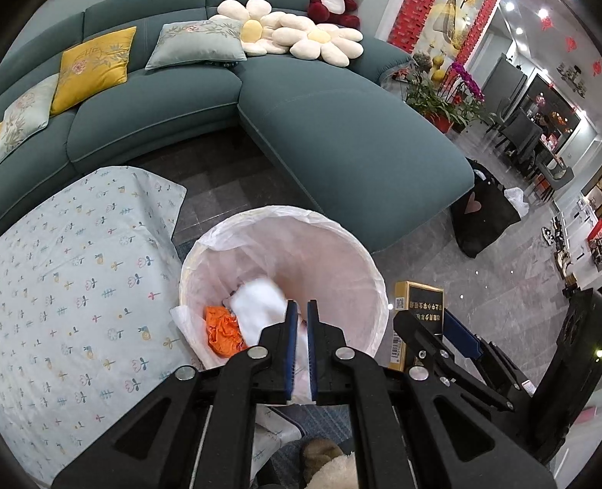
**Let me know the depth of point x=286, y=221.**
Point x=286, y=221 sits about 33.1 centimeters away.

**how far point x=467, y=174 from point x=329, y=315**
Best guess: 82.3 centimeters.

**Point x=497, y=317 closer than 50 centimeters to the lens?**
No.

